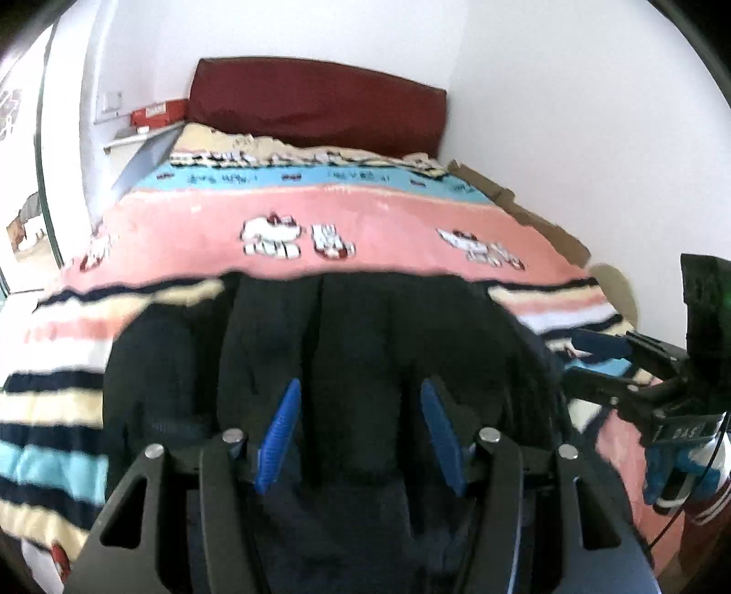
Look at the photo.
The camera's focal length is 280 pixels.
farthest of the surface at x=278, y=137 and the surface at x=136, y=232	the surface at x=278, y=137
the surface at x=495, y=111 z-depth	104 cm
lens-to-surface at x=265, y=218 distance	63 cm
